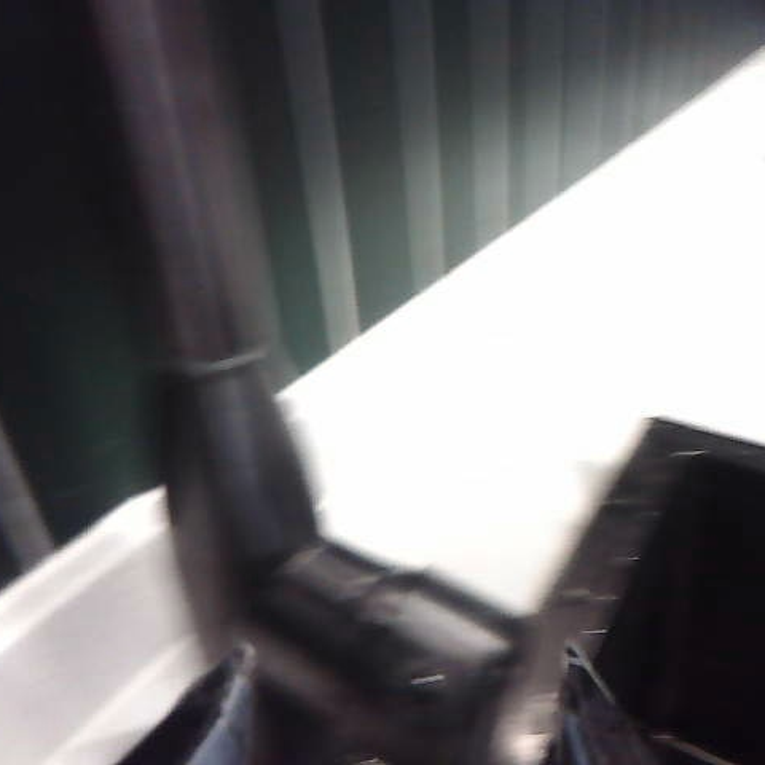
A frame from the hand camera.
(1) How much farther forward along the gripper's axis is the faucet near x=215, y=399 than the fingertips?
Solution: 6.8 cm
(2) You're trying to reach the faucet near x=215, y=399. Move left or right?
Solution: Left
